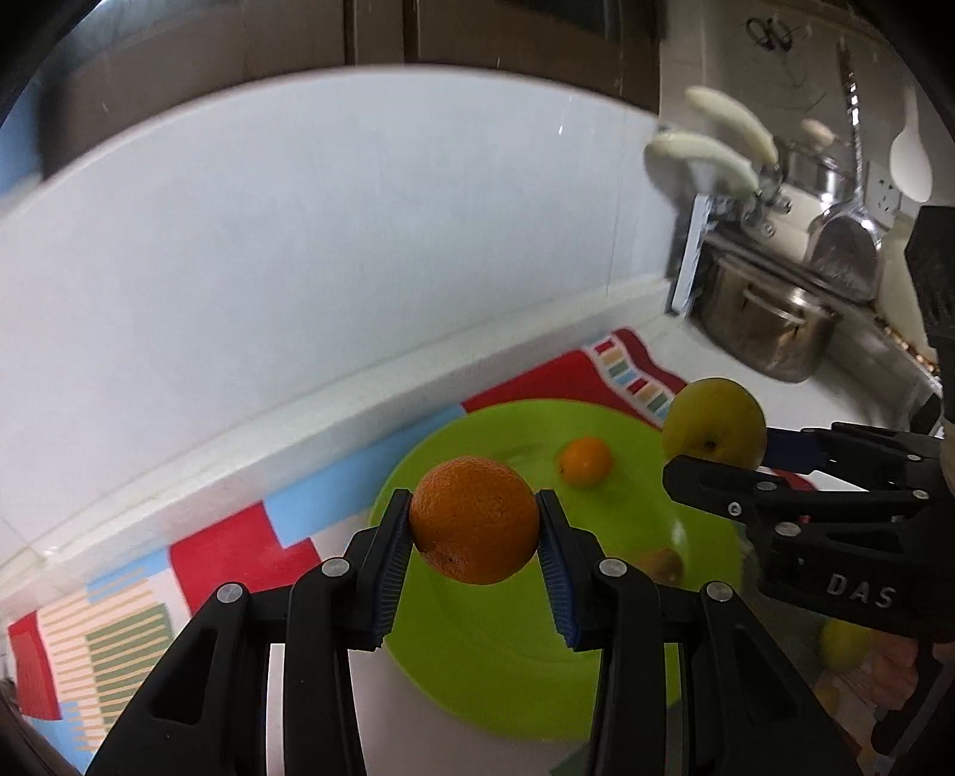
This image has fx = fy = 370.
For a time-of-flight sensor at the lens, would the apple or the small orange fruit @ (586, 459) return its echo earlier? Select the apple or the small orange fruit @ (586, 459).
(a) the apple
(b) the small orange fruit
(a) the apple
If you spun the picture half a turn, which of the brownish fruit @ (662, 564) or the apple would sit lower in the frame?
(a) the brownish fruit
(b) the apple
(b) the apple
